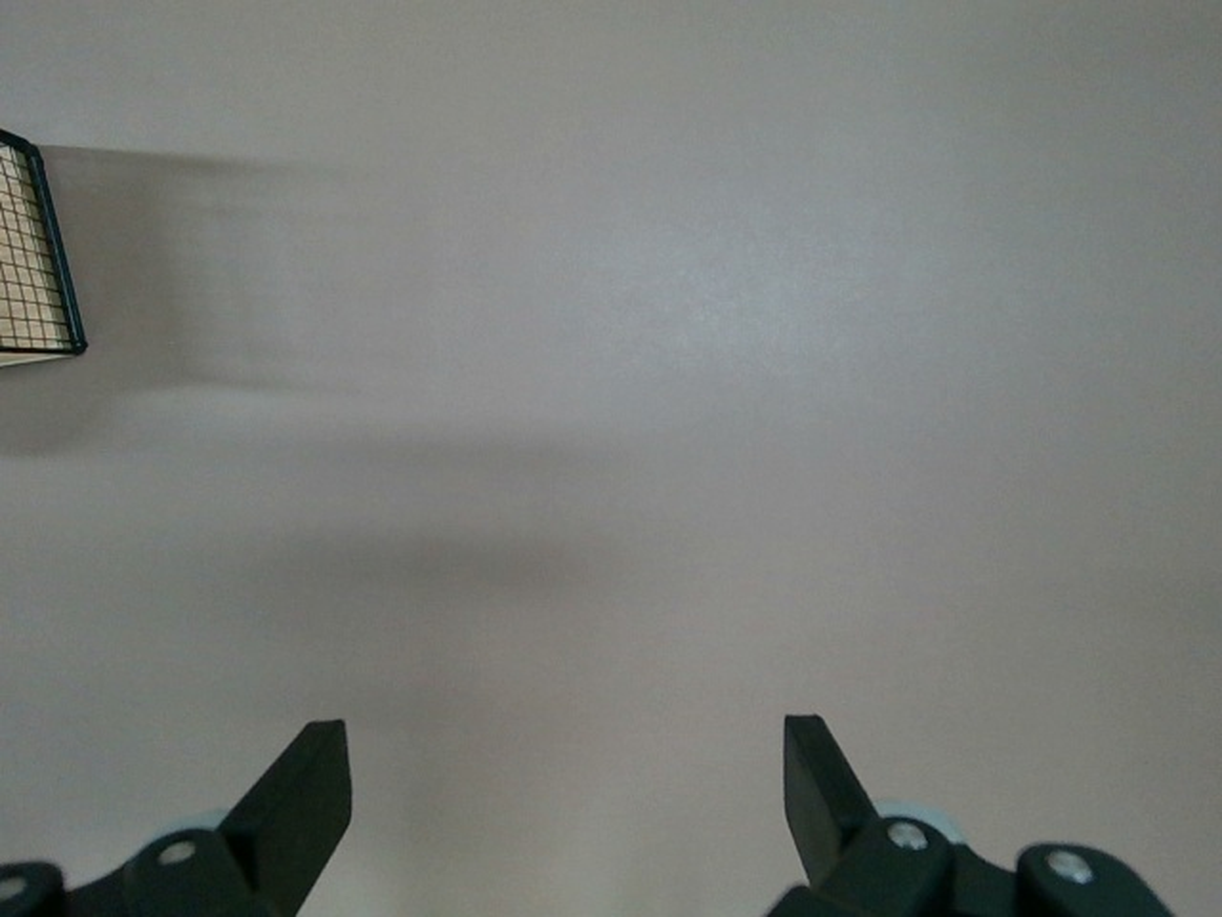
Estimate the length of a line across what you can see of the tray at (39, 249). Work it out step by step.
Physical size ~ 15.4 cm
Edge pixels: (42, 159), (42, 360)
Apparent size = 360 - 159 = 201 px
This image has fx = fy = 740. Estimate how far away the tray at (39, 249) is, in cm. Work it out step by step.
Distance from the camera = focal length * physical size / apparent size = 740 * 15.4 / 201 = 56.7 cm
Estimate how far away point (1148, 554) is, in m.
0.59
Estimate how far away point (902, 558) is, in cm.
58.7
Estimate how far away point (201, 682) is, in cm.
60.5
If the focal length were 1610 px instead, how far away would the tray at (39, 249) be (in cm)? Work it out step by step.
Distance from the camera = focal length * physical size / apparent size = 1610 * 15.4 / 201 = 123.4 cm
